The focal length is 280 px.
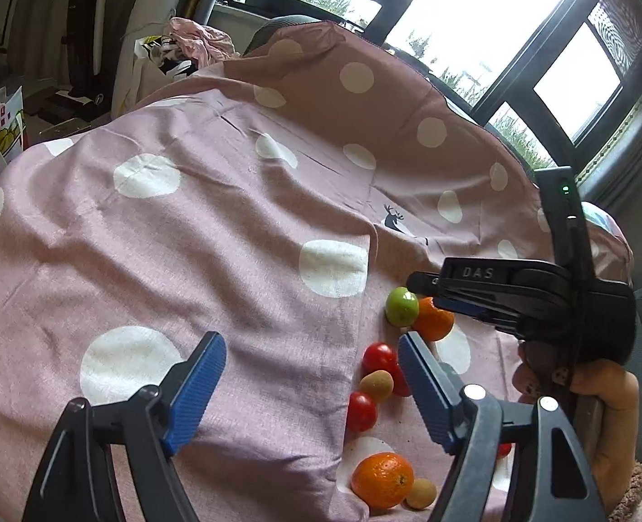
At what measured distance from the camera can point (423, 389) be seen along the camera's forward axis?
3.37 inches

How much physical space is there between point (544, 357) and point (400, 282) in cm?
20.8

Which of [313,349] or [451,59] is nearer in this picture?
[313,349]

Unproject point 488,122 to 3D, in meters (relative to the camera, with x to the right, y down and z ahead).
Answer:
(0.806, -0.664, 1.035)

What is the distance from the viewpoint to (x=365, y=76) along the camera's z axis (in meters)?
0.464

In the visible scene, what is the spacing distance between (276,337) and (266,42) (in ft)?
1.778

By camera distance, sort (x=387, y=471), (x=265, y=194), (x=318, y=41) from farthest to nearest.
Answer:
(x=318, y=41), (x=265, y=194), (x=387, y=471)

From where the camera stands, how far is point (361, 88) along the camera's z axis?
47.1cm

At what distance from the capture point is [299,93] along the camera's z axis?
1.508ft

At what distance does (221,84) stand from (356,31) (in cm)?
87.6

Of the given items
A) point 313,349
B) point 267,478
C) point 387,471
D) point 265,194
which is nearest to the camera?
point 267,478

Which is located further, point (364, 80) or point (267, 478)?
point (364, 80)

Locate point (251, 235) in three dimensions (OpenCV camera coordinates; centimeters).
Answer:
(-6.1, -2.2, 23.7)

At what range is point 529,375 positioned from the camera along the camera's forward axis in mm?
115

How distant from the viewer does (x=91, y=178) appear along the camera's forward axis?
0.589ft

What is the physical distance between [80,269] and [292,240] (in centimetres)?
17.6

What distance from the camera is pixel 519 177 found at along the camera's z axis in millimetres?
553

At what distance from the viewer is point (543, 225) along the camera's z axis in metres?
0.551

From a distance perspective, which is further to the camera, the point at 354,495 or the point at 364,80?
the point at 364,80

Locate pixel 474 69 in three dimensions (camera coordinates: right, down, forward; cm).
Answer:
(69.9, -87.0, 89.6)

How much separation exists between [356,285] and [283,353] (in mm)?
86

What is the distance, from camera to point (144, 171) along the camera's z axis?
8.60 inches

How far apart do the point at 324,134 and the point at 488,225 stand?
0.388 m
